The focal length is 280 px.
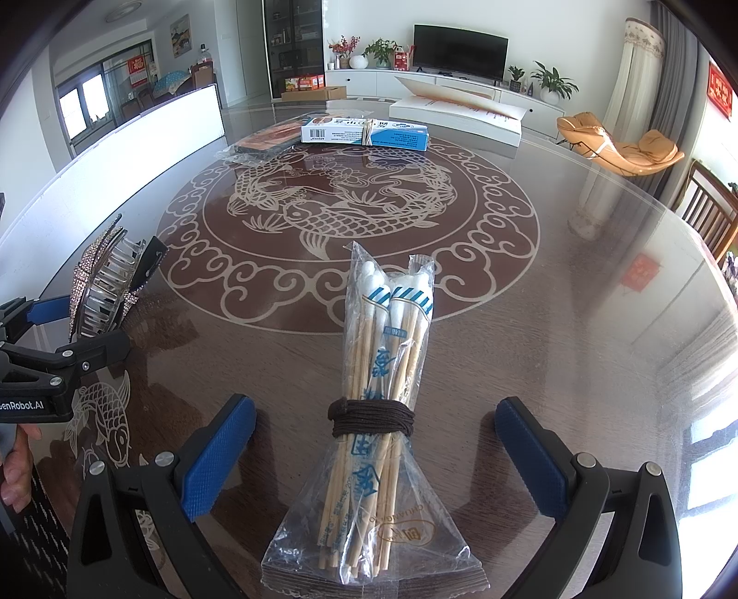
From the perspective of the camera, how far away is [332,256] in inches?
6.54

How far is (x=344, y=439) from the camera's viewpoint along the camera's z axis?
8.2 centimetres

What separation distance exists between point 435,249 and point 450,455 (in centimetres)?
12.0

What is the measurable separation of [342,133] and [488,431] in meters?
0.302

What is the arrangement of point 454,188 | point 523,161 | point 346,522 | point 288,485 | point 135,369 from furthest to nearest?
point 523,161, point 454,188, point 135,369, point 288,485, point 346,522

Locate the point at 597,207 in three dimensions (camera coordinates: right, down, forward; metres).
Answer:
(0.253, -0.122, 0.229)

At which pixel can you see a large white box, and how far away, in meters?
(457, 115), 0.322 meters

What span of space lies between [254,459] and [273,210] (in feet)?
0.574

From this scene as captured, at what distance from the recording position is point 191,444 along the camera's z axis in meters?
0.068

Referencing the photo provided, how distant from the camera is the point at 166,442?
3.84 inches

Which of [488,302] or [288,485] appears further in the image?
[488,302]

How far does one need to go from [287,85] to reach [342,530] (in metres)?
3.539

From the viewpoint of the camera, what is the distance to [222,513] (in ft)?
0.271

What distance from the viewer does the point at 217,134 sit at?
1.138 feet

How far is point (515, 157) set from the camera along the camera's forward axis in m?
0.282

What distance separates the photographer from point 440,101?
14.56 inches

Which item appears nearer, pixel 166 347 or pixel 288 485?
pixel 288 485

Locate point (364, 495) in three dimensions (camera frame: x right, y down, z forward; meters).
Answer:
(-0.003, 0.050, 0.068)
